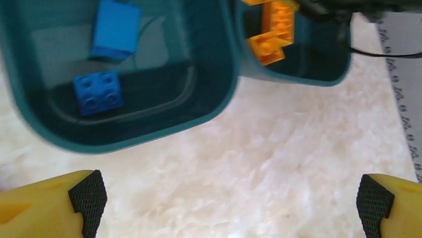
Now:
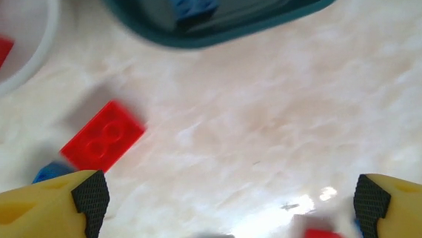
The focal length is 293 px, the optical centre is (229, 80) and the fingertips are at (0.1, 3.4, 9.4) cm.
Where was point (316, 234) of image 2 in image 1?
out of view
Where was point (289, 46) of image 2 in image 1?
[180, 138]
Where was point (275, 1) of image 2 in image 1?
[171, 103]
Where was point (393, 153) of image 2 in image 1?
[258, 227]
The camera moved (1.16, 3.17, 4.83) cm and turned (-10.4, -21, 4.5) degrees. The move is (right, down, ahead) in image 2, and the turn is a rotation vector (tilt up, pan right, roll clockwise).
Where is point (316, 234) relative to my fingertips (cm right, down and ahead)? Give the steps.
Same point in image 1: out of view, so can't triangulate
Depth ≈ 23.1 cm
Right of the camera ≈ 7.0 cm
Down from the camera ≈ 12.3 cm
From the fingertips = (right, down, depth) − fingertips = (7.0, 12.3, 23.1) − (0.1, 3.4, 9.4) = (6.9, 8.9, 13.7) cm
Between the fingers? no
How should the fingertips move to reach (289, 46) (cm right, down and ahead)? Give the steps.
Same point in image 1: (180, 138)
Lens distortion: small
Without the rotation = (180, 138) rotated by (10.4, 21, -4.5) degrees = (291, 83)
Disparity in y = 83 − 46 = 37 px
Pixels from centre = 83 − 80 = 3 px
Depth = (focal length × move down − pixels from centre × move ahead) / disparity = (293 × 3.17 − 3 × 4.83) / 37 = (928.81 − 14.49) / 37 = 914.32 / 37 = 24.7 cm
Right of the camera = (x − centre x) × depth / focal length = (289 − 229) × 24.7 / 293 = 5.1 cm
Down from the camera = (y − centre y) × depth / focal length = (46 − 80) × 24.7 / 293 = -2.9 cm
From the fingertips = (right, down, depth) − fingertips = (5.1, -2.9, 24.7) − (0.1, 3.4, 9.4) = (5.0, -6.3, 15.3) cm
Between the fingers? no
